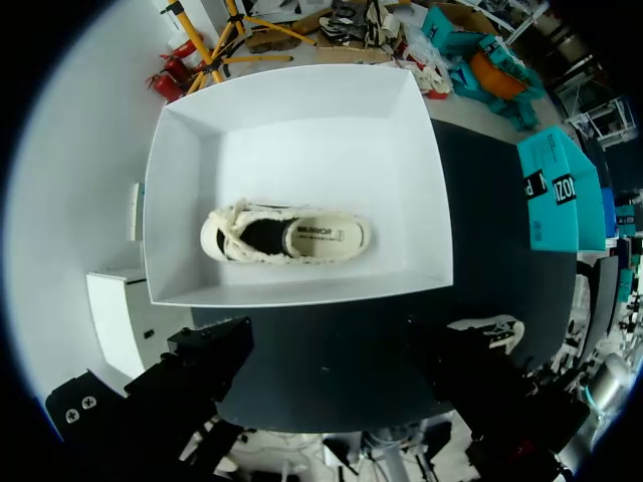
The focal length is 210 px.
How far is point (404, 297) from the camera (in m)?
0.348
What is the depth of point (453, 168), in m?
0.347
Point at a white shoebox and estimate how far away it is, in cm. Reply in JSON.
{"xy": [338, 138], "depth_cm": 33.9}
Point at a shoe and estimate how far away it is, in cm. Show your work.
Pixel: (242, 233)
Endpoints: (283, 264), (287, 206)
Span in pixels = sqrt((287 - 283)^2 + (264 - 206)^2) = 58 px
Actual span ≈ 7.1 cm
Distance from the camera = focal length * actual span / span in pixels = 210 * 7.1 / 58 = 25.7 cm
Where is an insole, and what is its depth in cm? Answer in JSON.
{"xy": [325, 236], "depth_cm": 31.7}
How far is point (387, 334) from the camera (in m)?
0.348
